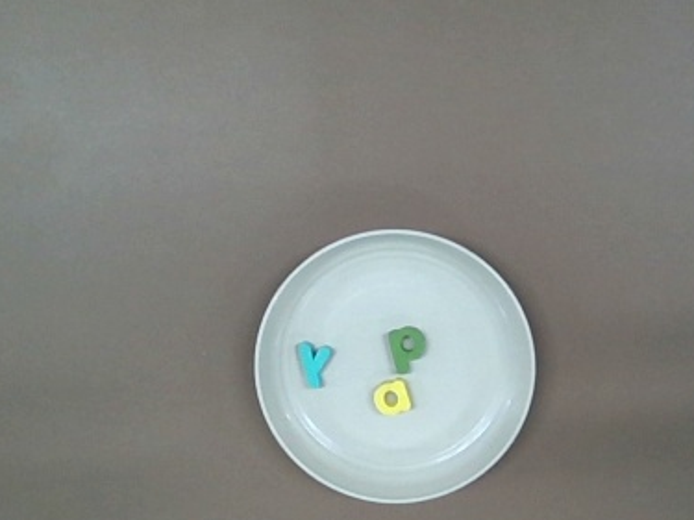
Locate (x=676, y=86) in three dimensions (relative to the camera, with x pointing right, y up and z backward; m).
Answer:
(0.226, 0.119, -0.483)

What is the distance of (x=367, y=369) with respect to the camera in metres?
0.521

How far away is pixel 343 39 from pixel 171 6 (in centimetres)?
12.2

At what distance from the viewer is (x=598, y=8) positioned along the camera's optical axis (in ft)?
1.594

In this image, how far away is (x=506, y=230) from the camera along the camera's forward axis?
505mm

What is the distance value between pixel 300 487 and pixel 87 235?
245 mm

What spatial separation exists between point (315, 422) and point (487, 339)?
140 millimetres

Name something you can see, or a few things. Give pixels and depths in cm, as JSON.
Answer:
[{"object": "beige plate", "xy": [456, 309], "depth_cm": 50.8}]

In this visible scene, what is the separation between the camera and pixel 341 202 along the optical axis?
0.517 m

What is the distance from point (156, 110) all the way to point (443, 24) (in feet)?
0.689

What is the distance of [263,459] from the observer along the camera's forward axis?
0.540 meters

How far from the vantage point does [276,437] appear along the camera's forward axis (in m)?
0.512

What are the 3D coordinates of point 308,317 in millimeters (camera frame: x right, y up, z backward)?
(-27, -42, -520)

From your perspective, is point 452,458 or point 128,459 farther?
point 128,459

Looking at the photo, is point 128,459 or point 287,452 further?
point 128,459

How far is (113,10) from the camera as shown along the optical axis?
525 millimetres

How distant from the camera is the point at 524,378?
492mm
